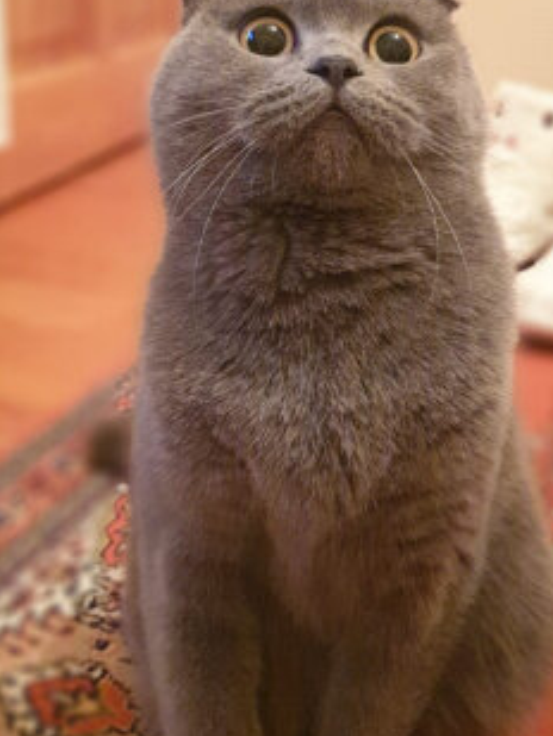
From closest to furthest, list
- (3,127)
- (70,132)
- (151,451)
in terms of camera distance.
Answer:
1. (151,451)
2. (3,127)
3. (70,132)

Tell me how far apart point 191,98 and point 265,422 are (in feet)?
0.42

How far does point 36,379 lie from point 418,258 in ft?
3.40

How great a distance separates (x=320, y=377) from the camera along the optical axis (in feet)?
1.34

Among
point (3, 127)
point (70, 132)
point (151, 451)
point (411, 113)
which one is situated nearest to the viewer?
point (411, 113)

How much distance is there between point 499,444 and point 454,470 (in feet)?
0.10

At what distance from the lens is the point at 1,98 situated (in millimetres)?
1428

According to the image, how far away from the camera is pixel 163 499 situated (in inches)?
17.6

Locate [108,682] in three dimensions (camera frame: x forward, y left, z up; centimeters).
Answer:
(53, 8, -15)

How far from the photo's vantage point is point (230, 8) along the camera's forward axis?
39 cm

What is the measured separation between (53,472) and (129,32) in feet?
3.74

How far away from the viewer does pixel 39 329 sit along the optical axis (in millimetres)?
1498

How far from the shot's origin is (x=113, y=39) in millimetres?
2065

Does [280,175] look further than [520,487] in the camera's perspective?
No

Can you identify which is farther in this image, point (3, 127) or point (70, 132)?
point (70, 132)

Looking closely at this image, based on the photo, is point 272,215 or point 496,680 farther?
point 496,680

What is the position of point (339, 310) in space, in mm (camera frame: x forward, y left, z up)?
(404, -24, 22)

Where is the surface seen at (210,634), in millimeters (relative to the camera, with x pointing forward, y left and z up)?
(459, 28, -111)

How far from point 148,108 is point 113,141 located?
40.1 inches

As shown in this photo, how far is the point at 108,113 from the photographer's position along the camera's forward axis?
1822 millimetres

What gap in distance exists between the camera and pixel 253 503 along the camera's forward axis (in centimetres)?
43

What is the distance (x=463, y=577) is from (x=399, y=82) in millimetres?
211

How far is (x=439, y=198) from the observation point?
0.40m
